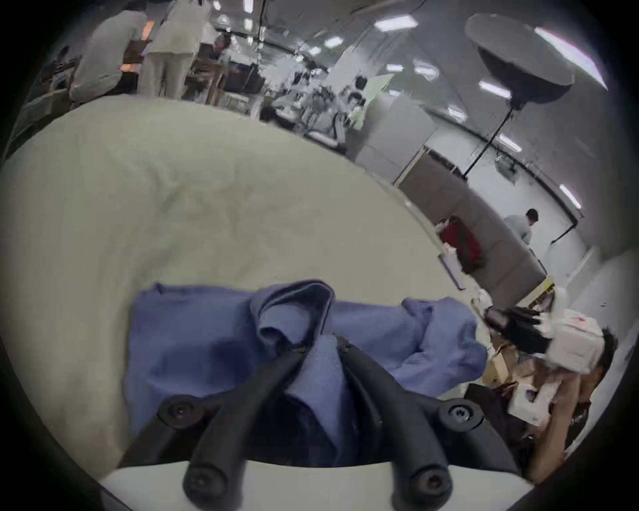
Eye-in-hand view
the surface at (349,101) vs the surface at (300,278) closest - The surface at (300,278).
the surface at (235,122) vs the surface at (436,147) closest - The surface at (235,122).
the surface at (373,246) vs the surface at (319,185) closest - The surface at (373,246).
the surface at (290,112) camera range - 299.1 cm.
